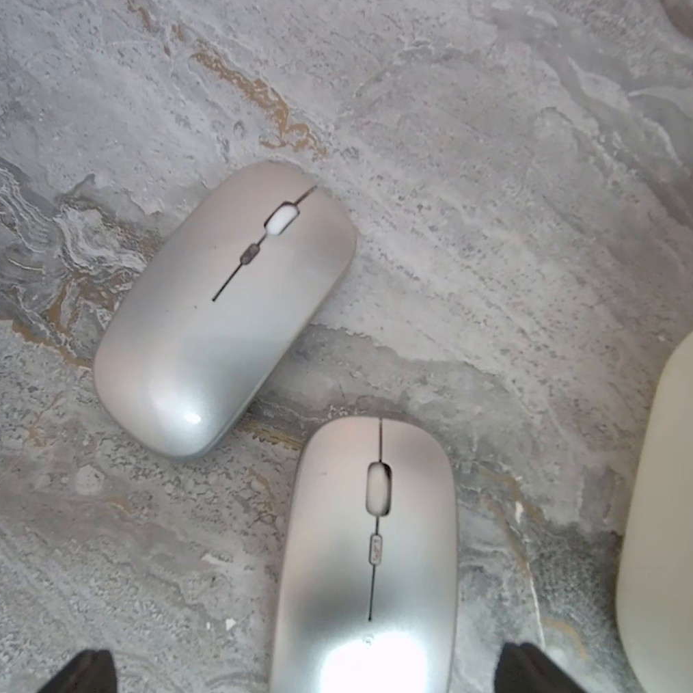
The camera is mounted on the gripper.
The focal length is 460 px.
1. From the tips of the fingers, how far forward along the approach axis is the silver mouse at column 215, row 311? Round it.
For the fingertips to be even with the silver mouse at column 215, row 311, the arm must advance 9 cm.
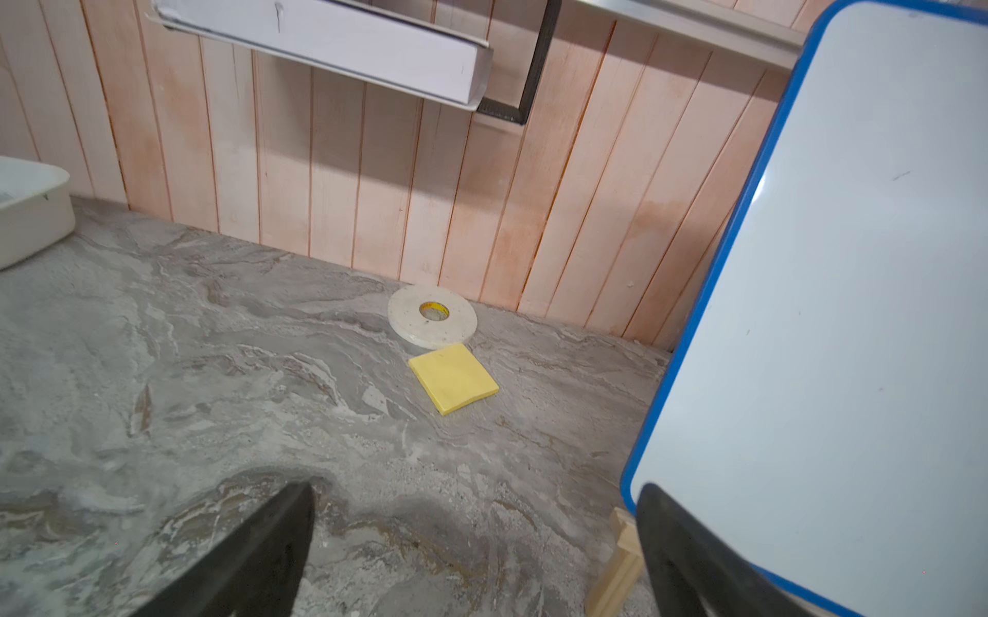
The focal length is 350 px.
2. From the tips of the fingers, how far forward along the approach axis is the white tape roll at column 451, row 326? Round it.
For the fingertips to be even with the white tape roll at column 451, row 326, the arm must advance 34 cm.
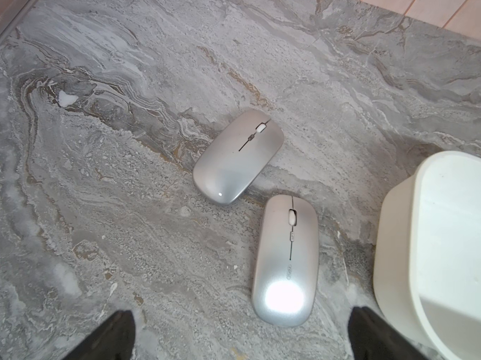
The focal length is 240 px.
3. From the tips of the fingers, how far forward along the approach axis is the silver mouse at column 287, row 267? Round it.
For the fingertips to be even with the silver mouse at column 287, row 267, the arm must advance 9 cm.
